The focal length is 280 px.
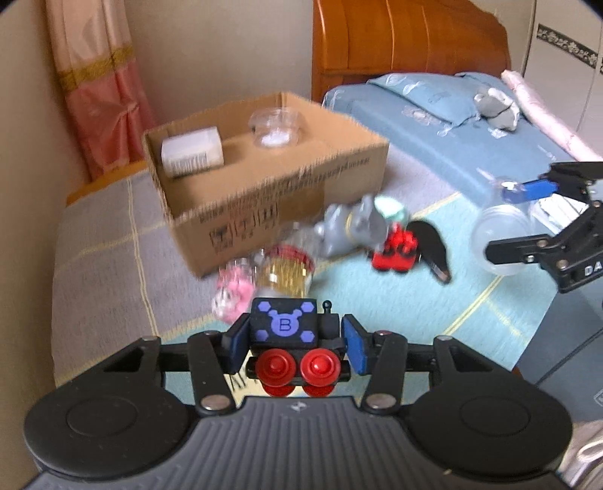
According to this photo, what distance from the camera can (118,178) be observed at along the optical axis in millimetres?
390

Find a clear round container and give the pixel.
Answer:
(277, 127)

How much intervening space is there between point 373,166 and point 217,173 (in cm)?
20.3

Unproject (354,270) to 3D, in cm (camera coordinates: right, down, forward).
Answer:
(5.5, 1.8, 27.3)

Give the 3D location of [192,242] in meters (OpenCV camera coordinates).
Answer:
(-0.090, -0.008, 0.226)

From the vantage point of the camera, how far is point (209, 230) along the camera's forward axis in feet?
0.752

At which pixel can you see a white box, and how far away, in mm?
(192, 150), 334 mm

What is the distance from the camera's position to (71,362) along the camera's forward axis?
19.1 cm

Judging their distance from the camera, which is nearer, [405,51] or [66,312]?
[66,312]

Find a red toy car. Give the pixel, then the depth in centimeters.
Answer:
(396, 250), 25.4 centimeters

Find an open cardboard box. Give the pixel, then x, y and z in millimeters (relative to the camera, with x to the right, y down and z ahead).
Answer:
(263,188), at (-30, -55, 235)

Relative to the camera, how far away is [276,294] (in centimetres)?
20.8

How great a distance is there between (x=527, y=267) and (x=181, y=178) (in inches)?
18.71

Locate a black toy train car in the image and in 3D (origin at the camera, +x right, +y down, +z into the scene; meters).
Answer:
[290,332], at (-0.004, 0.036, 0.123)

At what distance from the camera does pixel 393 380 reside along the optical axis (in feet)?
0.213

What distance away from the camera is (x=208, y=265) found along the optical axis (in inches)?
10.05

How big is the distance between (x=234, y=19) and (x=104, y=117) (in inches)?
24.77

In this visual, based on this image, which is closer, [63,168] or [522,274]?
[522,274]

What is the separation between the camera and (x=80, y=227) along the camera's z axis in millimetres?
310

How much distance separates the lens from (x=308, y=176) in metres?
0.257

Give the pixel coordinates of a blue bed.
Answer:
(433, 120)

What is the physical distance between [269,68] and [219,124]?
82.0 centimetres
